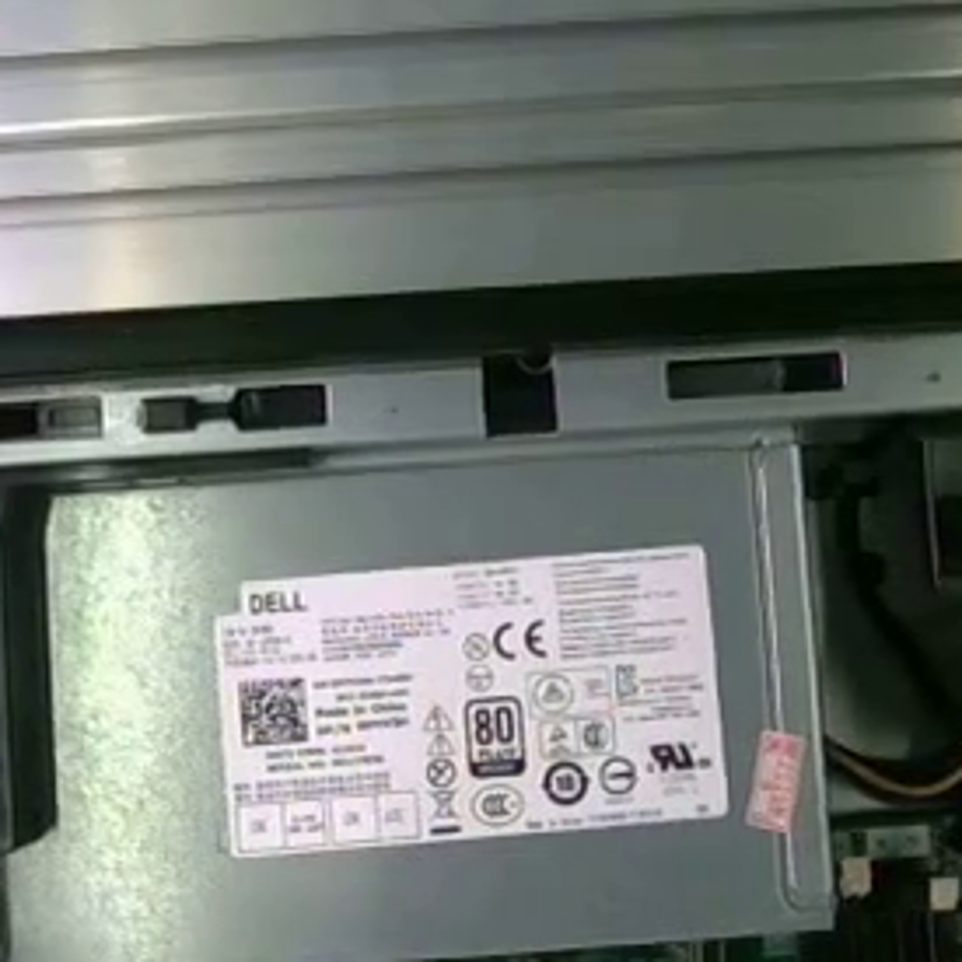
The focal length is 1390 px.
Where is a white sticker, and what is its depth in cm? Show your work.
Location: (484, 697)
Endpoints: (222, 723), (713, 680)
Size in the image = sqrt((713 - 222)^2 + (723 - 680)^2) = 493 px
Physical size ≈ 7.7 cm
Distance from the camera = focal length * physical size / size in the image = 1390 * 7.7 / 493 = 21.7 cm
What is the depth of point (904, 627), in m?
0.367
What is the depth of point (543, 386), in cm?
21.0
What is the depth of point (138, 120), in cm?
38.0
